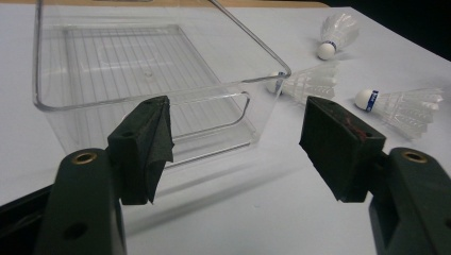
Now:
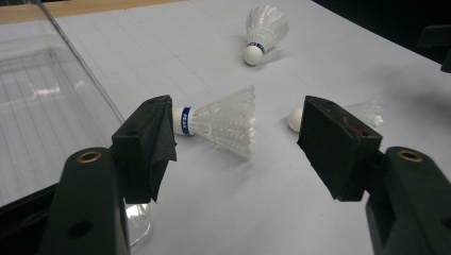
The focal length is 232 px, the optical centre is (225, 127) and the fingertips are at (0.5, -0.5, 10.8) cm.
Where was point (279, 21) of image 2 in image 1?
[351, 27]
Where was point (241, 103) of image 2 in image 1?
[328, 77]
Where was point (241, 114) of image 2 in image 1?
[328, 85]
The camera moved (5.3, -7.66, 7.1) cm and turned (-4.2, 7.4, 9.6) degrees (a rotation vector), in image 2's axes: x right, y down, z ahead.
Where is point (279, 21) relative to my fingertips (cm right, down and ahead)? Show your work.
Match in image 1: (351, 27)
Lens distortion: small
Without the rotation = (351, 27) rotated by (4.2, -7.4, -9.6) degrees = (299, -5)
Parallax in y = -5 − 21 = -26 px
Pixels from centre = -5 − 127 = -132 px
Depth = (focal length × move down − pixels from centre × move ahead) ÷ parallax = (232 × (-7.66) − (-132) × 7.1) ÷ (-26) = (-1777.12 − (-937.2)) ÷ (-26) = -839.92 ÷ (-26) = 32.3 cm
Right of the camera ≈ 7.5 cm
Down from the camera ≈ -15.0 cm
Offset = (right, down, depth) − fingertips = (7.5, -15.0, 32.3) − (0.5, -0.5, 10.8) = (7.0, -14.5, 21.5) cm
Between the fingers? no
